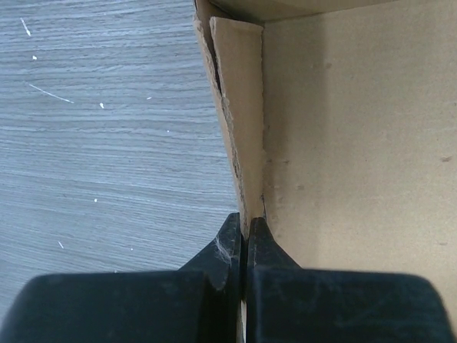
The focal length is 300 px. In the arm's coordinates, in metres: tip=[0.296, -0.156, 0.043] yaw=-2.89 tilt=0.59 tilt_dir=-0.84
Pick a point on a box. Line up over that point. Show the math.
Box: at (354, 107)
Spot straight below the gripper: (255, 201)
Error right in the picture: about 0.047 m
Error up in the picture: about 0.054 m
Picture right, in the arm's axes = (cos(yaw), sin(yaw)) = (cos(-2.89), sin(-2.89)) = (-0.969, -0.249)
Picture up, in the arm's axes = (-sin(yaw), cos(yaw)) = (0.249, -0.969)
Move = error right * picture right + error up * picture up = 0.047 * (-0.969, -0.249) + 0.054 * (0.249, -0.969) = (-0.032, -0.064) m
Goal = tip + move = (0.296, -0.156) + (-0.032, -0.064) = (0.264, -0.220) m
Distance to move = sqrt((-0.032)^2 + (-0.064)^2) = 0.072 m
Lined up before moving (within 0.02 m)? 0.072 >= 0.02, so no
